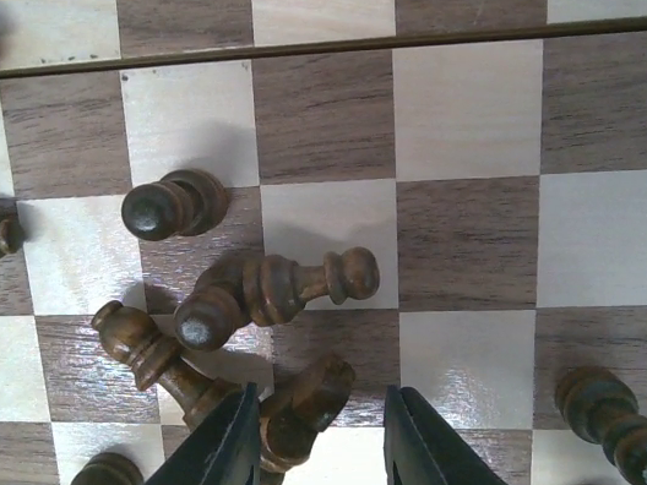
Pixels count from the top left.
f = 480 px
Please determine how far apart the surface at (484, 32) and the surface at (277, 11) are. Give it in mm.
roughly 44 millimetres

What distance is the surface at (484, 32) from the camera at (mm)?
roughly 101 millimetres

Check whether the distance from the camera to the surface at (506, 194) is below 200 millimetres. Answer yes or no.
yes

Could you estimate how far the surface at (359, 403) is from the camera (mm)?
roughly 116 millimetres

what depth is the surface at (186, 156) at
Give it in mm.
roughly 109 millimetres

